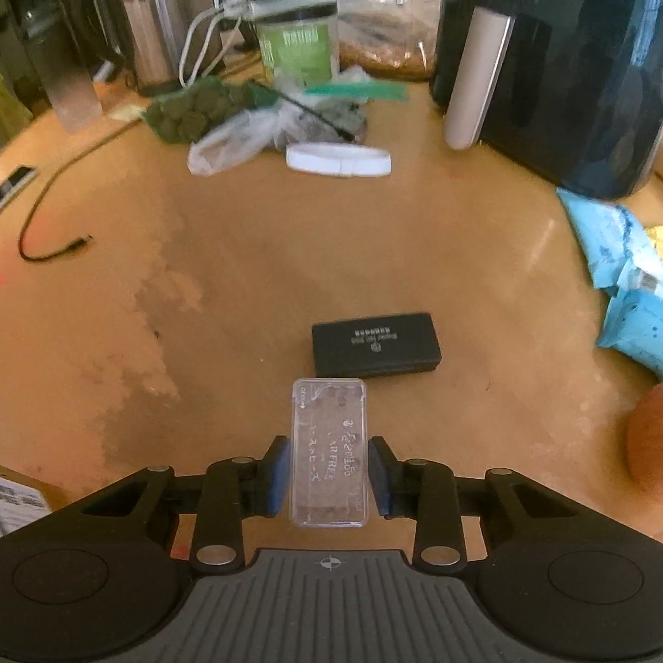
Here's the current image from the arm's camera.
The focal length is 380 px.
> The flat black case — real length?
A ruler laid along the flat black case would read about 69 mm.
> how wide the flat black case is?
The width across the flat black case works out to 34 mm.
> The black air fryer is how far from the camera?
Relative to the camera, the black air fryer sits at a depth of 206 mm.
> Determine whether the white wristband or the flat black case is closer to the camera.
Depth-wise, of the white wristband and the flat black case, the nearer is the flat black case.
